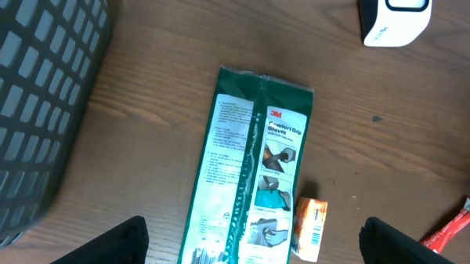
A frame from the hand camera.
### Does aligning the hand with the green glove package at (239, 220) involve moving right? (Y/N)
N

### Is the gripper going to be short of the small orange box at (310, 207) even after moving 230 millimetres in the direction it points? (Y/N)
N

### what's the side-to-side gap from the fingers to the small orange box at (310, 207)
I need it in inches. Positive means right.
+3

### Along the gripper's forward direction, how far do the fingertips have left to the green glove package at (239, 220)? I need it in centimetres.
17

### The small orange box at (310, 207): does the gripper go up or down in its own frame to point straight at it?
down

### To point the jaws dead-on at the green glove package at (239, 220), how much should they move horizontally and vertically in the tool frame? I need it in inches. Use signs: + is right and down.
[-1, +6]

